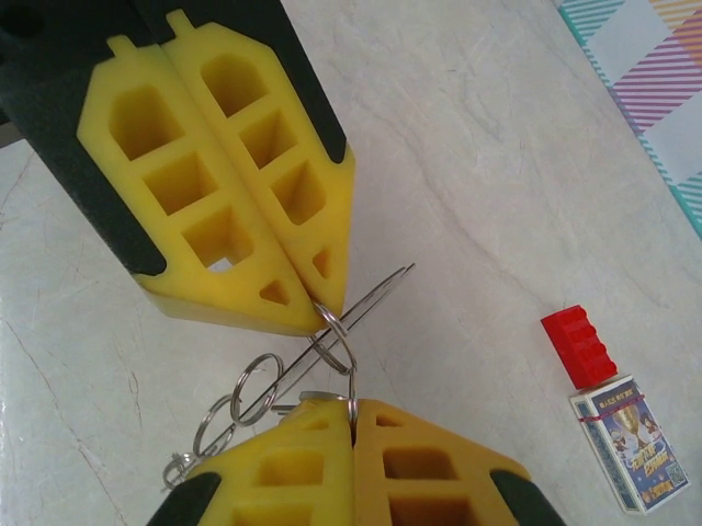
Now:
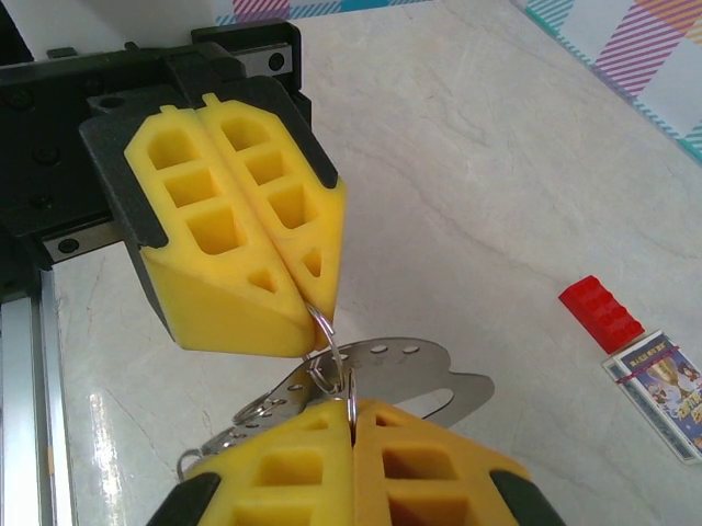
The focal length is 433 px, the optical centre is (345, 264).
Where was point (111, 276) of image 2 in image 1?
[39, 178]
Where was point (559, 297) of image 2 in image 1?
[542, 320]
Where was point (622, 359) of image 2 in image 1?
[592, 399]
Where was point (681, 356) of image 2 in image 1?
[645, 406]
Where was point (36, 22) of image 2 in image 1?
out of view
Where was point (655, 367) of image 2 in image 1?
[620, 413]
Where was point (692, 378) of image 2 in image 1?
[650, 430]
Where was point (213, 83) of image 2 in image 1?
moved
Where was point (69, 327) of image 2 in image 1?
out of view
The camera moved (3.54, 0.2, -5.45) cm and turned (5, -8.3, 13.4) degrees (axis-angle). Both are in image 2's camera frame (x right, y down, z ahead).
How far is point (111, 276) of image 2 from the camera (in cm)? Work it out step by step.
In image 1: (39, 178)
Lens distortion: small
With the camera's turn undone = (39, 178) rotated by (-5, 8.3, -13.4) degrees = (120, 281)
Parallax in x = 120 - 111 = 9 px, too small to triangulate
Depth ≈ 37.0 cm
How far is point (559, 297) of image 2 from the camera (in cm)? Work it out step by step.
In image 1: (542, 320)
Lens distortion: small
With the camera's turn undone = (542, 320) rotated by (-5, 8.3, -13.4) degrees = (639, 305)
Parallax in x = 639 - 559 = 80 px
Pixels from centre = 639 - 345 = 294 px
Depth = (focal length · move right - pixels from centre · move ahead) / parallax = (433 · 3.54 - 294 · (-5.45)) / 80 = (1532.82 - (-1602.3)) / 80 = 3135.12 / 80 = 39.2 cm
